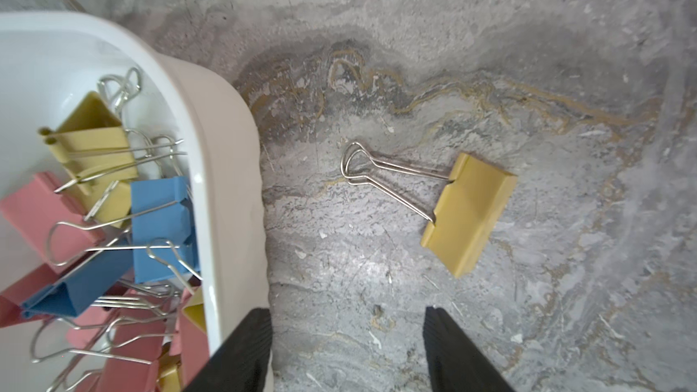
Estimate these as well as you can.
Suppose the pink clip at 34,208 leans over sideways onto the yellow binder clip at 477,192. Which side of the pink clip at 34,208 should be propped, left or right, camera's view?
Right.
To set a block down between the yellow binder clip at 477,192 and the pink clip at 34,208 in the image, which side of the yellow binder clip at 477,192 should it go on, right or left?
Left.
